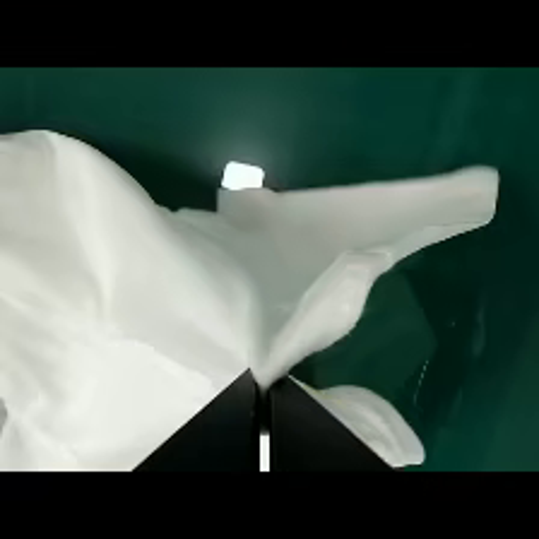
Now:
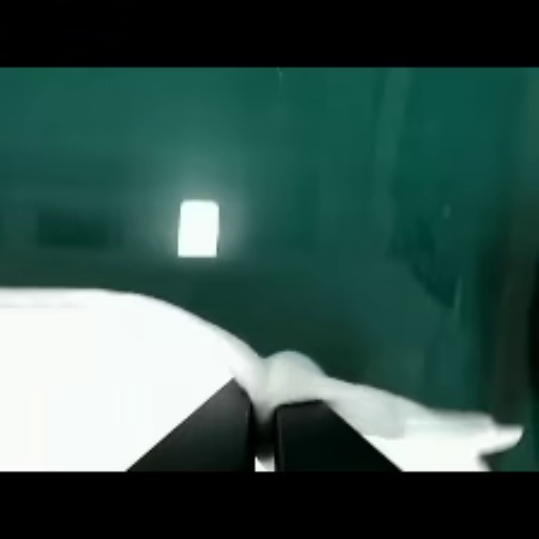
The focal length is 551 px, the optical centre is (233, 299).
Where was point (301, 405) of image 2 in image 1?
on the gripper
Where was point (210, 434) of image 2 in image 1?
on the gripper
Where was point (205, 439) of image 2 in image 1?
on the gripper
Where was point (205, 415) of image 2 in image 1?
on the gripper
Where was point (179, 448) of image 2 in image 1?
on the gripper
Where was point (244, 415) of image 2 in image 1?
on the gripper
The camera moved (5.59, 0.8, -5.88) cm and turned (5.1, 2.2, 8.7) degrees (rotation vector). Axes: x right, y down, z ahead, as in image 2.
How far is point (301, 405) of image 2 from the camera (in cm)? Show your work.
Match in image 1: it moves with the camera, so can't triangulate
Depth ≈ 13.4 cm
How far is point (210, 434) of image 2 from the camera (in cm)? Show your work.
Match in image 1: it moves with the camera, so can't triangulate
Depth ≈ 11.9 cm
